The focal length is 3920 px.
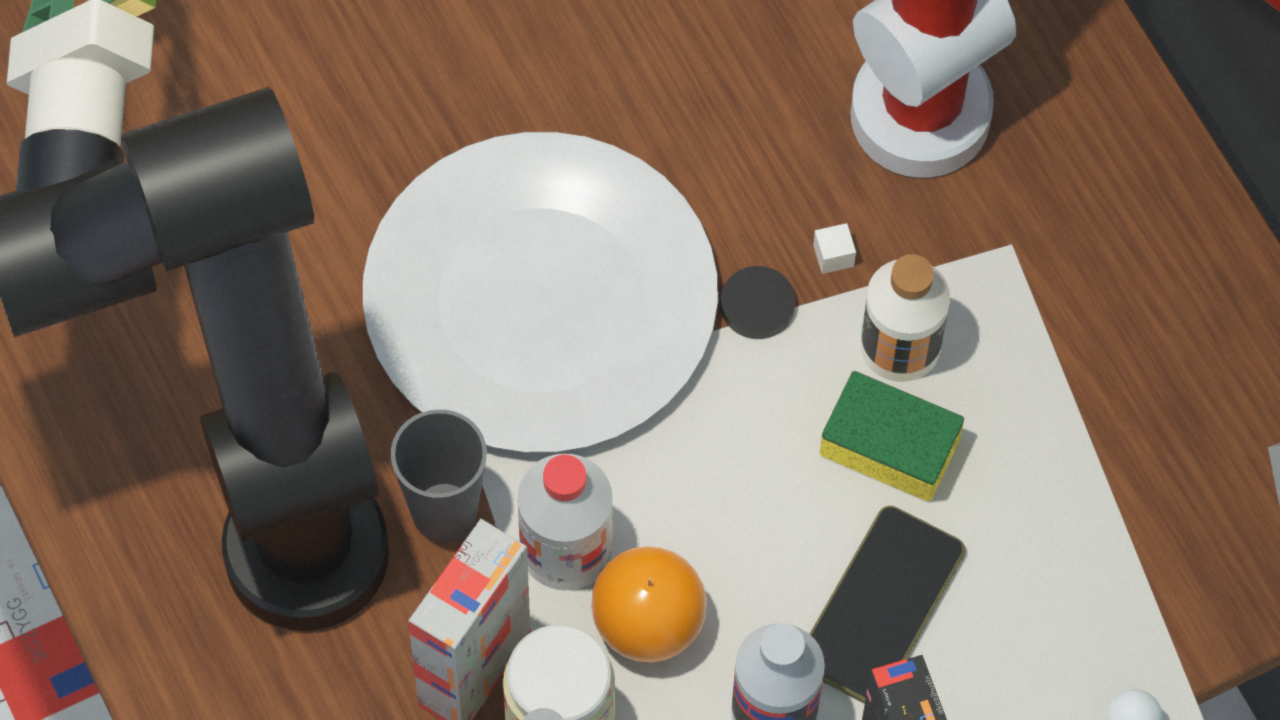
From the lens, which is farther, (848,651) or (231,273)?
(848,651)

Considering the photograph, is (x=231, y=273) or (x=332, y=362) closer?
(x=231, y=273)

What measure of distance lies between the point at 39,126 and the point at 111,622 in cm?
42.0

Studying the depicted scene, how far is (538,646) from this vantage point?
2.699m

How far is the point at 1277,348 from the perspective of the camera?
291.6 cm

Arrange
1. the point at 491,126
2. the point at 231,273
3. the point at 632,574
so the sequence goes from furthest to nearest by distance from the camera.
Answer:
the point at 491,126, the point at 632,574, the point at 231,273

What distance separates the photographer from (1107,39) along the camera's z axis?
3024 mm

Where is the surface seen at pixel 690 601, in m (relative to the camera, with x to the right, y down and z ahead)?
(0.036, 0.170, 2.757)

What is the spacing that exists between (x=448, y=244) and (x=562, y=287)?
0.092 m

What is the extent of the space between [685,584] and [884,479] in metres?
0.191

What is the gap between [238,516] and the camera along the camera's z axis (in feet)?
8.629

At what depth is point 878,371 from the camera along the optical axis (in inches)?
114.07

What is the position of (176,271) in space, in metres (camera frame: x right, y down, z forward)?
(-0.347, -0.066, 2.933)

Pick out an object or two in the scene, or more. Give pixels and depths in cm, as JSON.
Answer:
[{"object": "sponge", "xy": [891, 435], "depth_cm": 284.1}, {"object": "jar", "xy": [560, 675], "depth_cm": 269.0}]

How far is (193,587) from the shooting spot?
9.278 feet

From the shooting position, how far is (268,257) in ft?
8.170

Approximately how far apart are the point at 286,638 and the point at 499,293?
31.1 cm

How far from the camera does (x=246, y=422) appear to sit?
259.8cm
